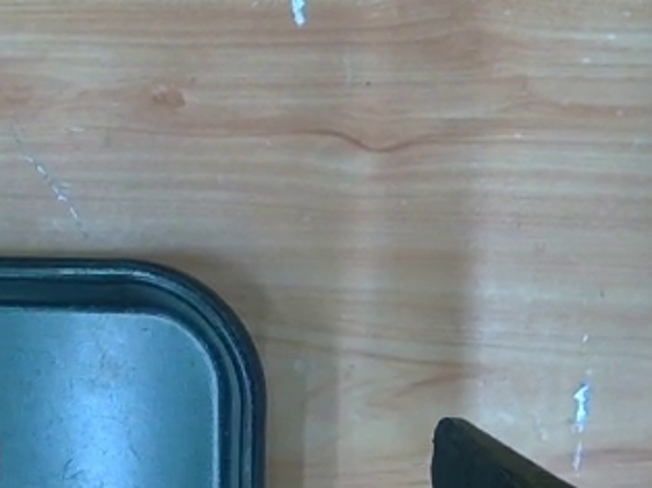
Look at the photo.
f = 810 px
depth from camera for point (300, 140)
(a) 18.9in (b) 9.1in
(b)
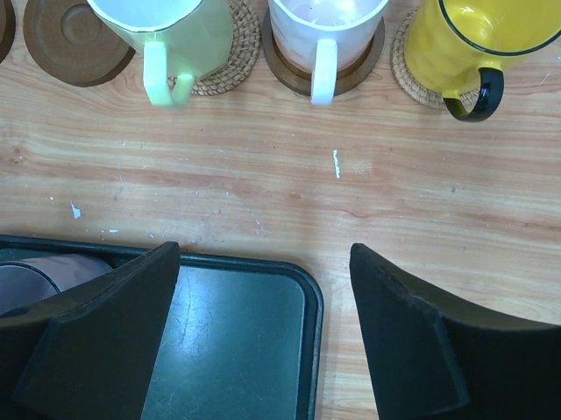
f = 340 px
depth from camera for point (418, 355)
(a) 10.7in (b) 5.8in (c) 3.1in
(c)
